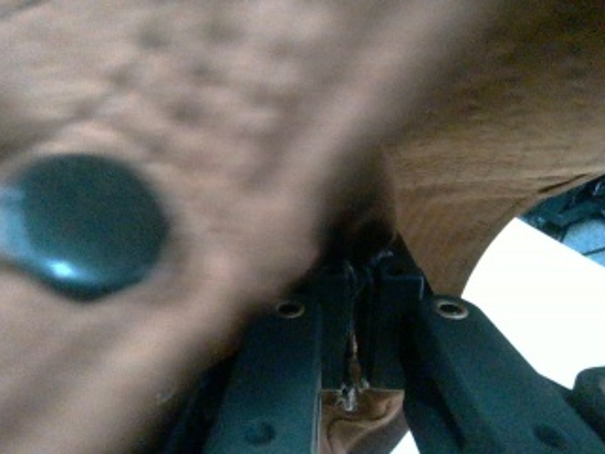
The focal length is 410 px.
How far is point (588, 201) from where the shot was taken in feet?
5.463

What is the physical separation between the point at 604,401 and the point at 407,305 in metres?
0.033

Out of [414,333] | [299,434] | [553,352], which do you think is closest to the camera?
[299,434]

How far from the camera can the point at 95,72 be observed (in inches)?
3.17

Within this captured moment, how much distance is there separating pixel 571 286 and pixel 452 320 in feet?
1.561

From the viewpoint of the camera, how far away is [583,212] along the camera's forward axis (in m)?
1.649

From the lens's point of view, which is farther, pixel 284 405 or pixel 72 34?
pixel 72 34

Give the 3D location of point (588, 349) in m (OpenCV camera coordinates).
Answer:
(0.269, 0.115, 0.382)

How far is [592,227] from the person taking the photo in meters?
1.708

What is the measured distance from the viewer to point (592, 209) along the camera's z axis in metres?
1.672

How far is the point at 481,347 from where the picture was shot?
0.064 meters

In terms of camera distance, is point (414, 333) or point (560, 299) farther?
point (560, 299)

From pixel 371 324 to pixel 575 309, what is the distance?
44.4 cm

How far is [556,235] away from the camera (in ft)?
5.365

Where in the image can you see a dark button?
(80,222)

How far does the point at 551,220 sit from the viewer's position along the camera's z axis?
162.2 cm

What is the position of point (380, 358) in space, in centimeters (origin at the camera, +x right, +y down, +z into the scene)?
(1.6, 2.6, 8.2)

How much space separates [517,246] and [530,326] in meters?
0.146
